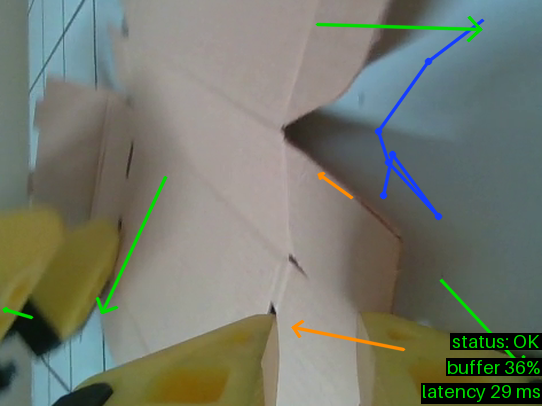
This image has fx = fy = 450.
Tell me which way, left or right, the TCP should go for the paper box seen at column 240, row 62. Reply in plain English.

Measured against the claw, the paper box seen at column 240, row 62 lies left.

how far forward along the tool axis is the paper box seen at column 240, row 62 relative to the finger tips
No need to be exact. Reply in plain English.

Ignoring sideways offset, the paper box seen at column 240, row 62 is ahead of the fingertips along the tool axis by 9 cm.

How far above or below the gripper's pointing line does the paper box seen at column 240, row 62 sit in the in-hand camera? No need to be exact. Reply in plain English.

The up/down offset of the paper box seen at column 240, row 62 from the tool axis, in the end effector's frame, is 4 cm up.

